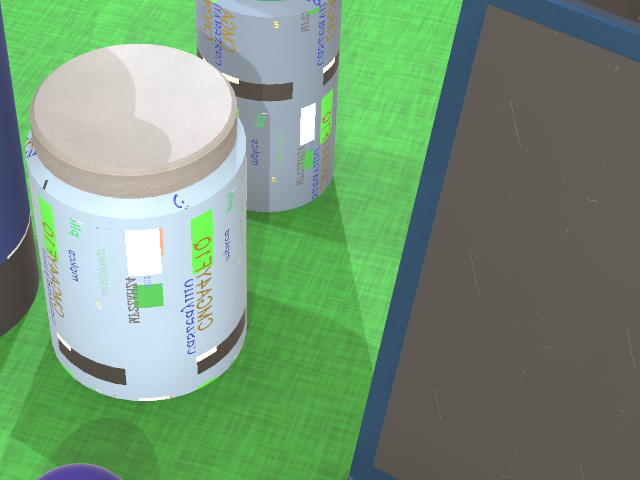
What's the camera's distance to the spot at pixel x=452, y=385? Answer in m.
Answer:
0.544 meters
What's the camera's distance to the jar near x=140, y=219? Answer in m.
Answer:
0.546 meters
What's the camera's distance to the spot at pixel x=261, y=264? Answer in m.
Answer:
0.686 meters
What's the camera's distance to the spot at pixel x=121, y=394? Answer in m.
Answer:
0.616 meters
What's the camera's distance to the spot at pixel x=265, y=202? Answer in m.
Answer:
0.699 meters
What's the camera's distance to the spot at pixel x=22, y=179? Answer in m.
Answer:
0.624 meters
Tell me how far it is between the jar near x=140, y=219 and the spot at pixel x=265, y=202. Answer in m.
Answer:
0.159 meters
